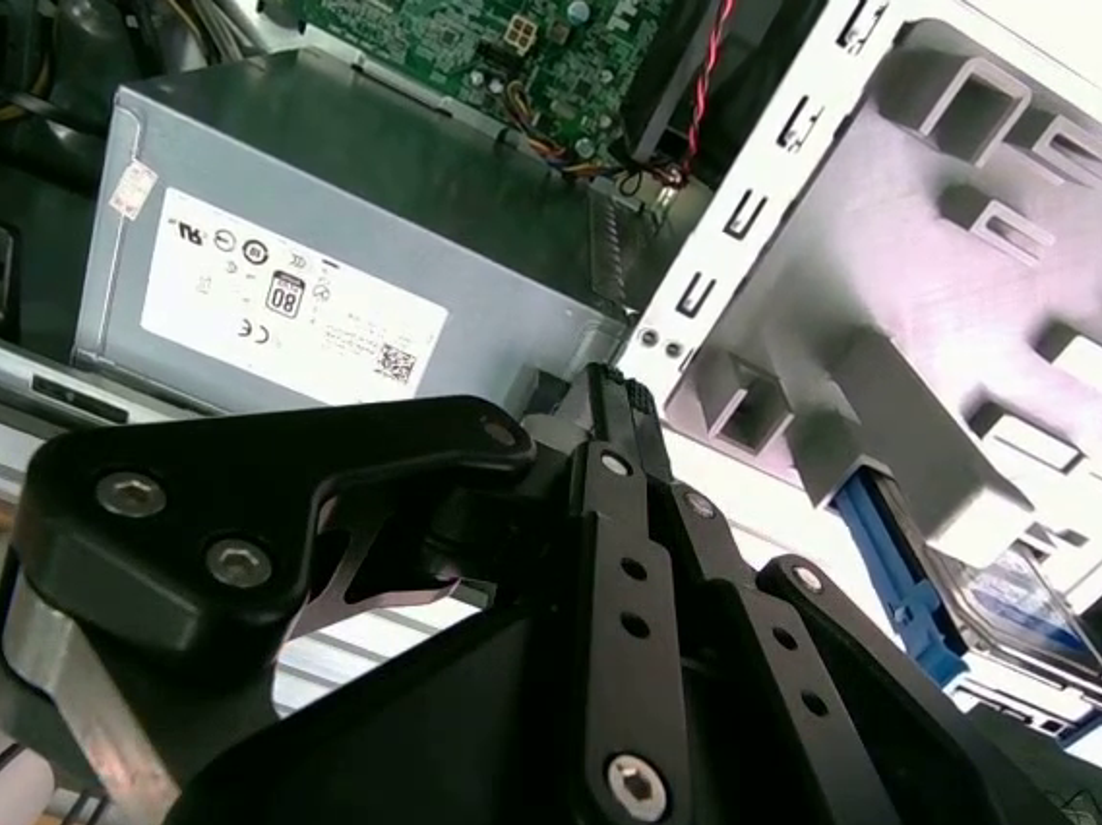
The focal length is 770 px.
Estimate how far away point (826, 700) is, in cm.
8.5
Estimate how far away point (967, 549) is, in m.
0.261
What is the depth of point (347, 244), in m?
0.199
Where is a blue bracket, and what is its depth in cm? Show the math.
Pixel: (909, 595)
Edge pixels: (877, 591), (919, 571)
Size in the image = sqrt((919 - 877)^2 + (591 - 571)^2) = 47 px
True size: about 1.9 cm
Depth = focal length * true size / size in the image = 770 * 1.9 / 47 = 31.1 cm
